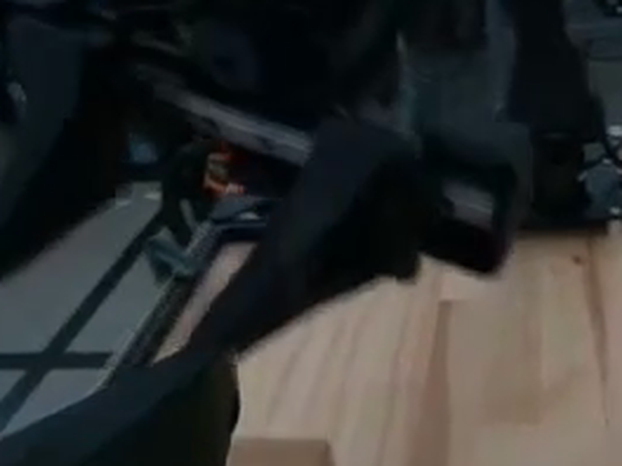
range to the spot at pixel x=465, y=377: 592 millimeters
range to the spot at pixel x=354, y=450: 557 millimeters
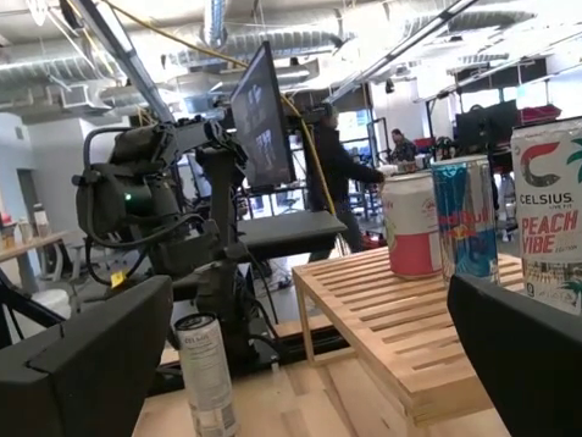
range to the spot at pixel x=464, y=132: 3794 millimeters
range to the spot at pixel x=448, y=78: 5235 millimeters
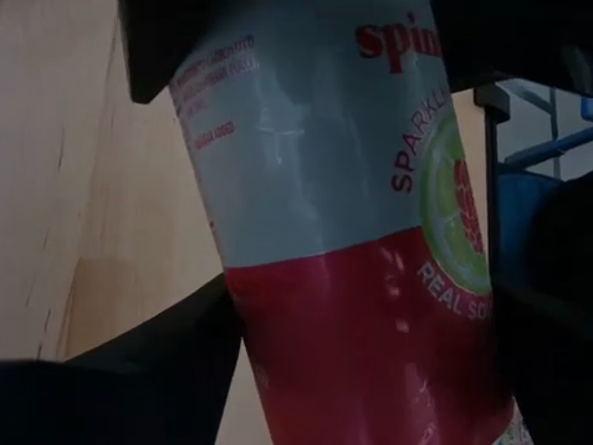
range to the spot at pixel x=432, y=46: 77 millimeters
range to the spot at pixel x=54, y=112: 211 millimeters
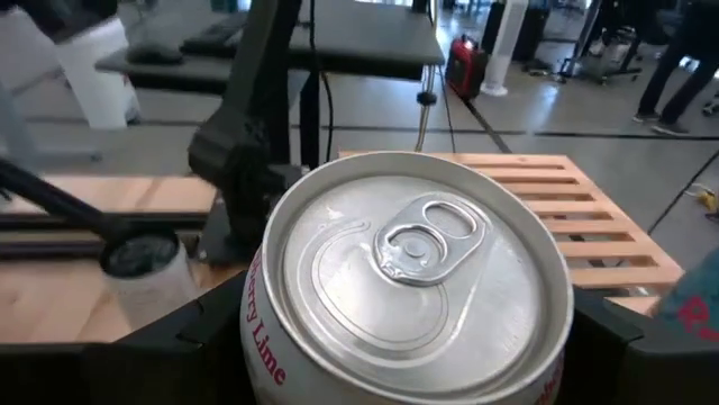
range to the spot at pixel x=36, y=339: 369 millimeters
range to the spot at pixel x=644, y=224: 1935 millimeters
